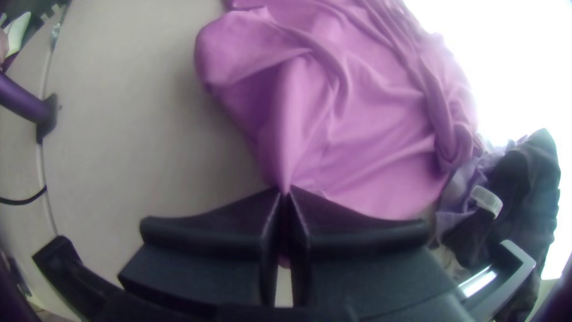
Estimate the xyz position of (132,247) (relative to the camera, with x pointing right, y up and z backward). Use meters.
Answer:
(-0.130, -0.093, -0.116)

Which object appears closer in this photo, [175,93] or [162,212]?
[162,212]

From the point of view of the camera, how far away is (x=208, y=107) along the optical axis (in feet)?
0.52

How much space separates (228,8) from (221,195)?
191 millimetres

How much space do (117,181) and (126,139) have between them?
3.7 centimetres

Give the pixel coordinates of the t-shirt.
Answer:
(357, 136)

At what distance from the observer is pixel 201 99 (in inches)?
6.28

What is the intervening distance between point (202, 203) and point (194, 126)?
0.203ft

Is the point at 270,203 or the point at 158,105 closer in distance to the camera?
the point at 270,203

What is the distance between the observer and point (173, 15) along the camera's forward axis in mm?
170

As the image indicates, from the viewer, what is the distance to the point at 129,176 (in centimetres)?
13.1

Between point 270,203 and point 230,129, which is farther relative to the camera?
point 230,129

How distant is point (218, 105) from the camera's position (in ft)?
0.53

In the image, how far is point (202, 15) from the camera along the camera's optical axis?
0.18m

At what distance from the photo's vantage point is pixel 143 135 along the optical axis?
14.1 centimetres

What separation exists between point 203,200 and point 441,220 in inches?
9.22

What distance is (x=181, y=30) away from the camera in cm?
16.9

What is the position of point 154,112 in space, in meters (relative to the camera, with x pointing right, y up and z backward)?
(-0.112, 0.021, -0.147)
